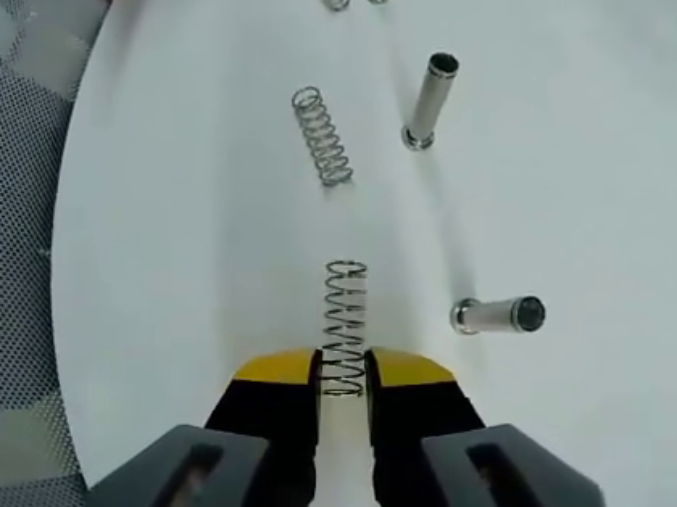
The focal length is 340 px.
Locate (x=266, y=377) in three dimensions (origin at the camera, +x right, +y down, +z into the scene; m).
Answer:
(-0.021, 0.037, 0.095)

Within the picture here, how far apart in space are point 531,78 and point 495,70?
0.087 feet

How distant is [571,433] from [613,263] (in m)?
0.095

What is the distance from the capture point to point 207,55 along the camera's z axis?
0.581 ft

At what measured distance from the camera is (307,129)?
163 millimetres

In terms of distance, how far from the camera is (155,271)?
0.482 feet

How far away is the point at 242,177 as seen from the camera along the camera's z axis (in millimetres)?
157

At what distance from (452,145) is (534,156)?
0.164 feet

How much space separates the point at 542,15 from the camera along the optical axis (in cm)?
19.1

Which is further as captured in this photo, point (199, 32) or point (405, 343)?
point (199, 32)

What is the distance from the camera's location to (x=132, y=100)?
0.171m

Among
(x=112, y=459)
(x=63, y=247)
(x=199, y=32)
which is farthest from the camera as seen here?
(x=199, y=32)

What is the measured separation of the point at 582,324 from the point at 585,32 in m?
0.245

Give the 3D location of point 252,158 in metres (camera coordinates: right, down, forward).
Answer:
(-0.042, -0.046, 0.160)

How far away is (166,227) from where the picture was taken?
152 millimetres

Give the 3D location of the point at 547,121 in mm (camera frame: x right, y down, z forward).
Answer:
(126, -75, 165)

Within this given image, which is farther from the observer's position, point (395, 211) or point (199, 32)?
point (199, 32)

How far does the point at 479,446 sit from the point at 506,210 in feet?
0.411

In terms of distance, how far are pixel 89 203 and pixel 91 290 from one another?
0.166 feet

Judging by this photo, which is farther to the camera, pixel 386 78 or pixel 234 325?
pixel 386 78

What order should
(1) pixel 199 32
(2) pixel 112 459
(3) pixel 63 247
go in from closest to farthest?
(2) pixel 112 459 → (3) pixel 63 247 → (1) pixel 199 32

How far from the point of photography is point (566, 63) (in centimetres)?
17.8

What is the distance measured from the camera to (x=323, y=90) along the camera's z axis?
16.9cm
